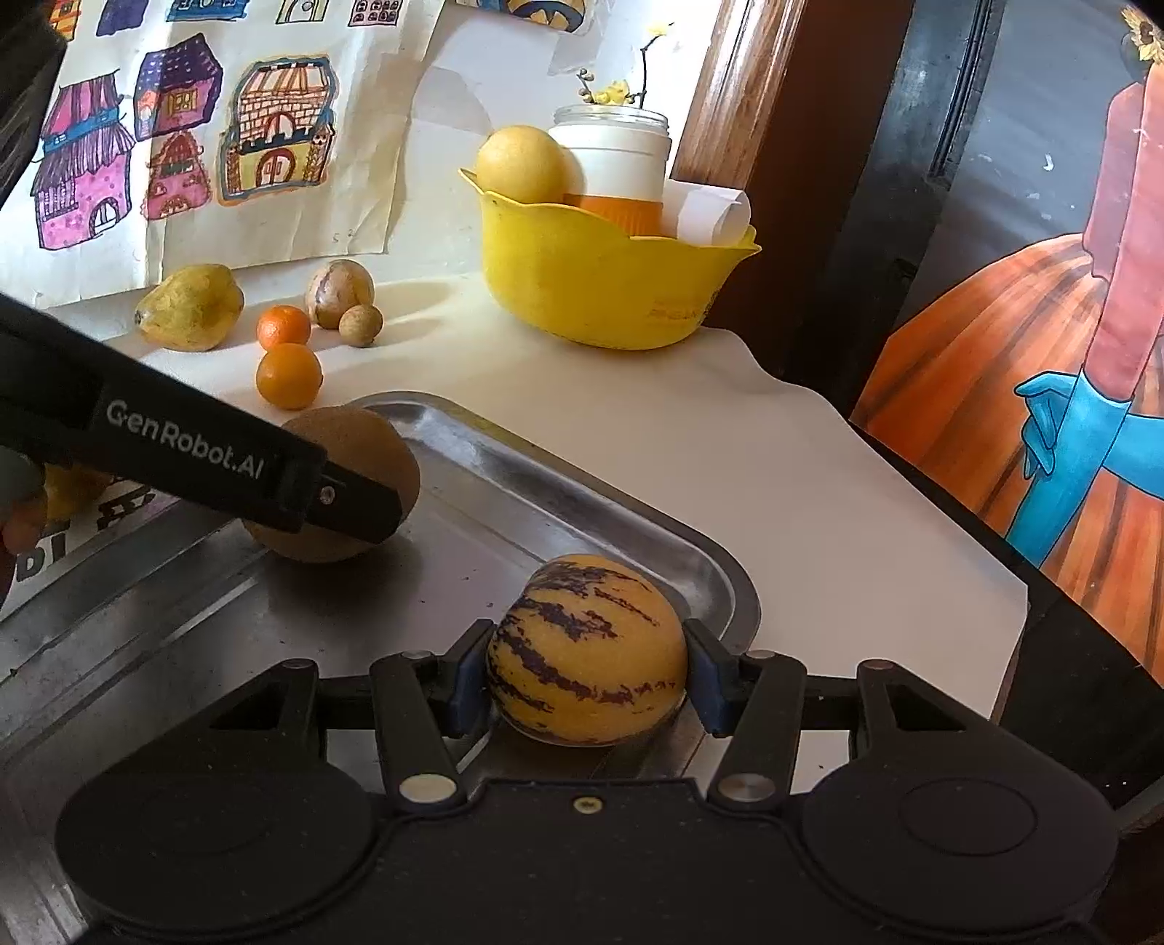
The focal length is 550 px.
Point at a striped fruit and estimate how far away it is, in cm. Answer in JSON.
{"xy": [588, 658], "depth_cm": 11.0}
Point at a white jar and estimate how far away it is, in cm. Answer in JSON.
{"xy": [616, 145], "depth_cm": 29.1}
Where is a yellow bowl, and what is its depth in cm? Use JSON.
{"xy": [591, 283], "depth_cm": 31.2}
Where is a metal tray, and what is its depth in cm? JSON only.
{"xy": [164, 621], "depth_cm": 14.4}
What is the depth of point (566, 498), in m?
0.231
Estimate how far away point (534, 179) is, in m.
0.280
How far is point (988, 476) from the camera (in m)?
0.503
